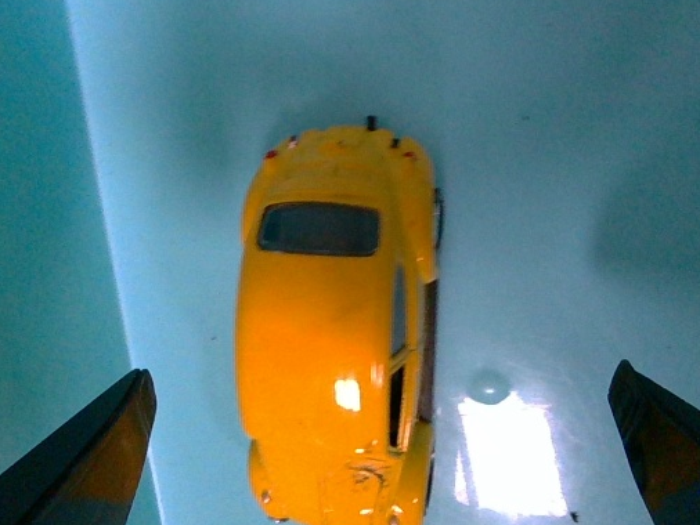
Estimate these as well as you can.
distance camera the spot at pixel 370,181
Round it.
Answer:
The camera is separated from the spot at pixel 370,181 by 11 centimeters.
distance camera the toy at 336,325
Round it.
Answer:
The camera is separated from the toy at 336,325 by 10 centimeters.
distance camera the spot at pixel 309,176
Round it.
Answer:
The camera is separated from the spot at pixel 309,176 by 11 centimeters.
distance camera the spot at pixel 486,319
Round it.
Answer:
The camera is separated from the spot at pixel 486,319 by 14 centimeters.
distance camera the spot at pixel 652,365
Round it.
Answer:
The camera is separated from the spot at pixel 652,365 by 13 centimeters.
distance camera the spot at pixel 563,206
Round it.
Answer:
The camera is separated from the spot at pixel 563,206 by 13 centimeters.
